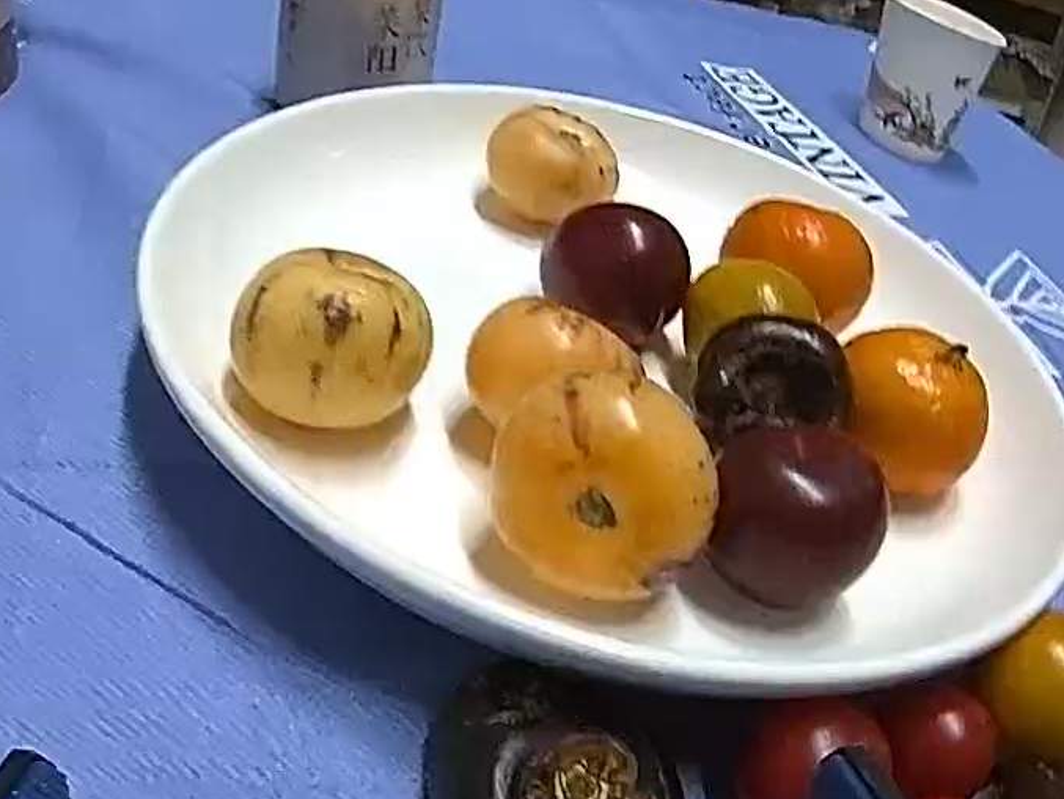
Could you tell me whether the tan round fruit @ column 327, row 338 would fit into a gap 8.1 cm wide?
Yes.
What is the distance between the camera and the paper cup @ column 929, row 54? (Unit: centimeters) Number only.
42.1
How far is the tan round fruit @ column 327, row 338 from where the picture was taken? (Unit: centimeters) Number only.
19.1
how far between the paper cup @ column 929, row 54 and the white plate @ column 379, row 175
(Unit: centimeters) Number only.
32.4
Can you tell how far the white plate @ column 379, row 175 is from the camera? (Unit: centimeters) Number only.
30.3
